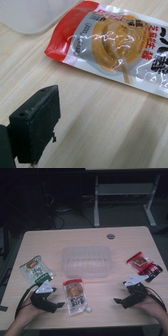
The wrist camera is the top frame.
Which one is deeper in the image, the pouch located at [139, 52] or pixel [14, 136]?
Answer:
Farther: the pouch located at [139, 52]
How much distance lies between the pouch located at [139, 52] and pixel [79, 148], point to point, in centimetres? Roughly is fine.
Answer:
It's about 9 centimetres.
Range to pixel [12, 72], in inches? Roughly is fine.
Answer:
Approximately 6 inches.
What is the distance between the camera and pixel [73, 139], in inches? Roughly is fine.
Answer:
Around 5 inches.
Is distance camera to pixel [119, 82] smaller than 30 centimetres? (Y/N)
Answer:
Y.
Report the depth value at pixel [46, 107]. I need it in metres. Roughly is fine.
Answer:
Roughly 0.08 metres from the viewpoint.
